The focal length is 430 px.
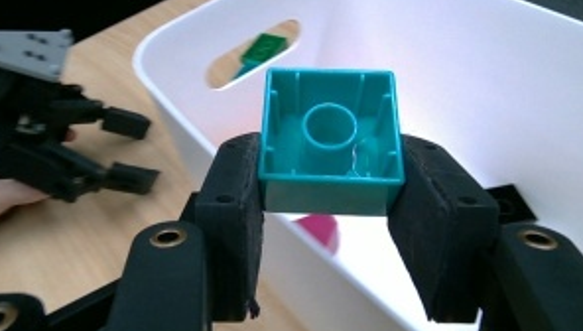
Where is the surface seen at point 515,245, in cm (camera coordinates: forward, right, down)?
(6.9, 3.6, 1.3)

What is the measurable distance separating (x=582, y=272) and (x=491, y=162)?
0.856 ft

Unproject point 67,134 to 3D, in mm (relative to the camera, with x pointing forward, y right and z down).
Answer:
(354, -185, -25)

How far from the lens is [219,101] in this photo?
0.988ft

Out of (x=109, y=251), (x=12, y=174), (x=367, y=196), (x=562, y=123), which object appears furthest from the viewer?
(x=109, y=251)

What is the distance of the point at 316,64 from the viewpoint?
1.134ft

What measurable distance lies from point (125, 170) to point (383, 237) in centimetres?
19.9

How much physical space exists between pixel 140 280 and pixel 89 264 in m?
0.294

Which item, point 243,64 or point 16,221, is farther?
point 243,64

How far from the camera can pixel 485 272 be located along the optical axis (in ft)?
0.242

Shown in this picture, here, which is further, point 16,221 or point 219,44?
point 16,221

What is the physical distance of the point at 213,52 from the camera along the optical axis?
10.86 inches

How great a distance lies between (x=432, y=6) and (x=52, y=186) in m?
0.282

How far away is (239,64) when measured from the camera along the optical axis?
0.459 metres

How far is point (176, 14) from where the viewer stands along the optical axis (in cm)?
54.1

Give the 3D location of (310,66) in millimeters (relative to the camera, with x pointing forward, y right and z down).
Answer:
(343, 15, -80)

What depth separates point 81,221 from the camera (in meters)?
0.345

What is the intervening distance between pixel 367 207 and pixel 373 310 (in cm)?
5.3

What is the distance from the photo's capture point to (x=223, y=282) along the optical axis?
0.261 ft

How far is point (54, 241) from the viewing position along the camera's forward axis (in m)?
0.336

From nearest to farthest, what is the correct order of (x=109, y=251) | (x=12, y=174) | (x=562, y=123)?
(x=562, y=123), (x=12, y=174), (x=109, y=251)

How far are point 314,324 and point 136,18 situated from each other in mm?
462

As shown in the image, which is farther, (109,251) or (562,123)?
(109,251)
